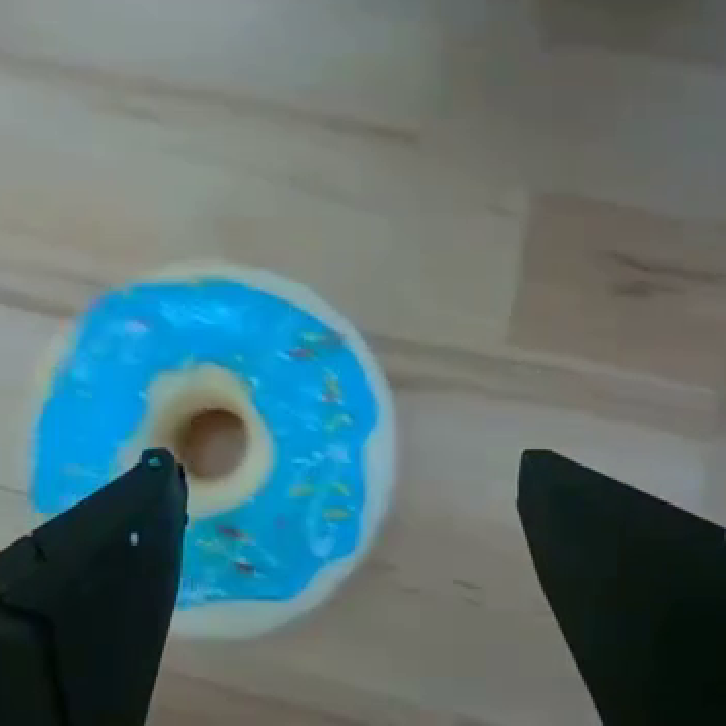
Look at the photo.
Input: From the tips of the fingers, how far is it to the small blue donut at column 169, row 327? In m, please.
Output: 0.056 m
